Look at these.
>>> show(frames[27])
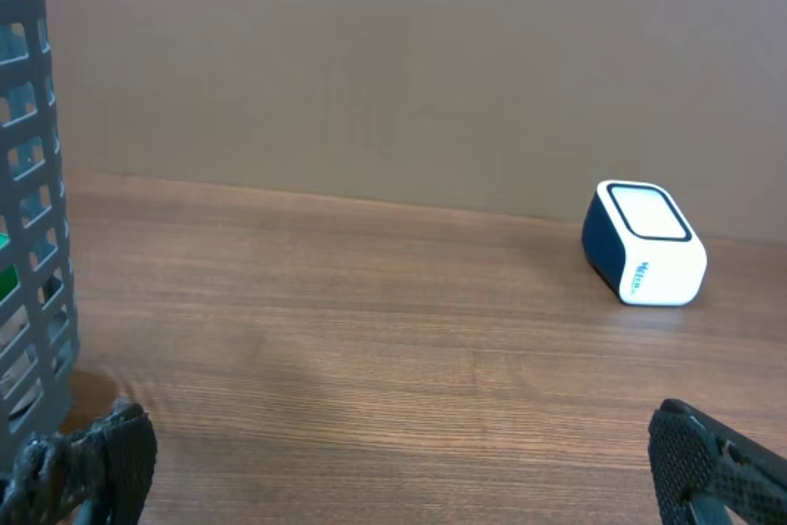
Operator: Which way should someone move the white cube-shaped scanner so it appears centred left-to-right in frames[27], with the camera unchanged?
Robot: left
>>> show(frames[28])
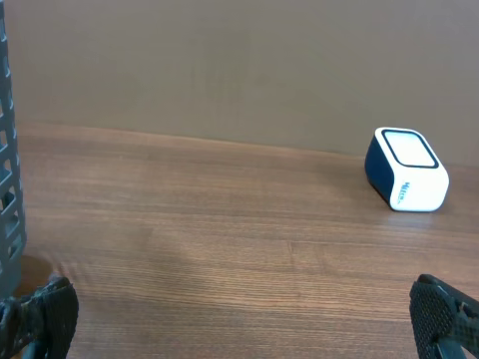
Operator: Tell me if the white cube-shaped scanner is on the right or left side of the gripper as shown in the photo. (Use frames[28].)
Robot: right
